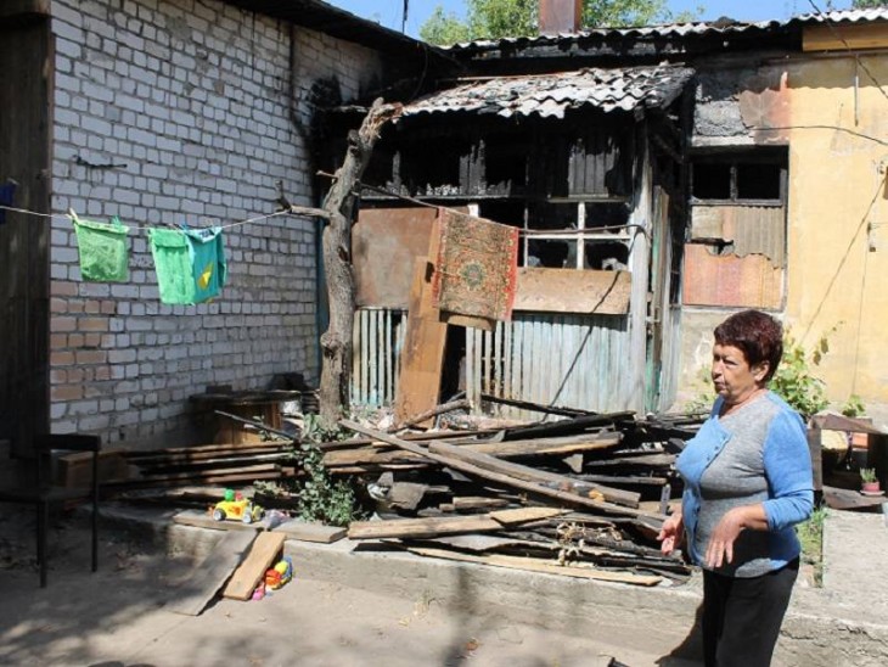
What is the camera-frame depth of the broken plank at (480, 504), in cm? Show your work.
Opposite edges: (451, 503), (509, 504)
Actual span across the line of sight ≈ 40.2 cm
Span in pixels = √((509 − 451)² + (504 − 503)²) = 58 px
Focal length ≈ 820 px
Distance = focal length × actual span / span in pixels = 820 × 40.2 / 58 = 568.3 cm
